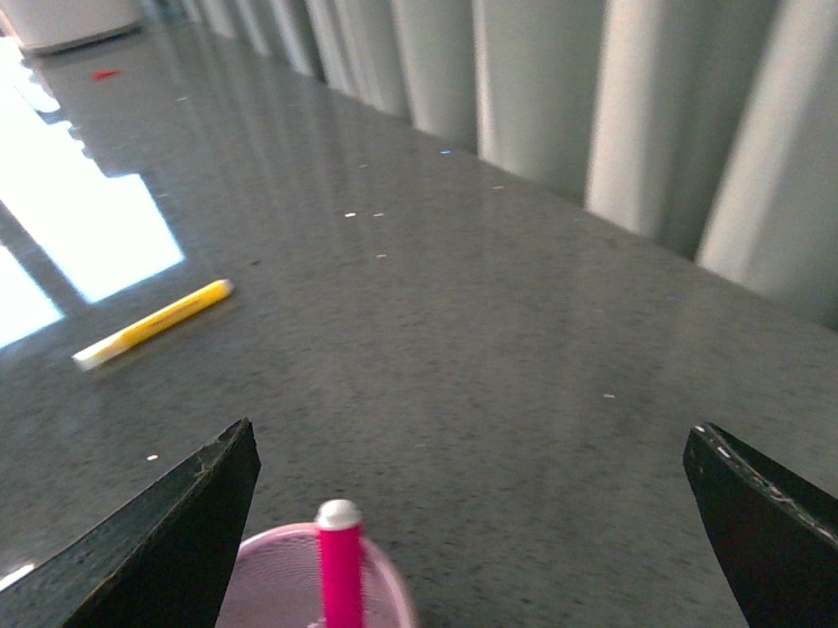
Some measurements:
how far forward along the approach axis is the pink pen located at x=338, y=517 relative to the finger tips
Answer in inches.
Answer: 1.6
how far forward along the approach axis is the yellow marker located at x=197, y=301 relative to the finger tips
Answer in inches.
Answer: 13.0
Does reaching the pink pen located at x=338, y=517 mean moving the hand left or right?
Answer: left
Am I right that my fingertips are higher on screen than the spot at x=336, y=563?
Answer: yes
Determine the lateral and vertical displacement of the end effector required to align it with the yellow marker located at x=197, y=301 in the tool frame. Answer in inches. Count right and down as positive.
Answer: [-8.1, 5.8]
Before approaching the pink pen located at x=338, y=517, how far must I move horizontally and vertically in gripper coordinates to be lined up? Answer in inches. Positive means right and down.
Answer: [-1.4, 2.9]
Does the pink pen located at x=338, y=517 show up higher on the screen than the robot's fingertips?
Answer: no
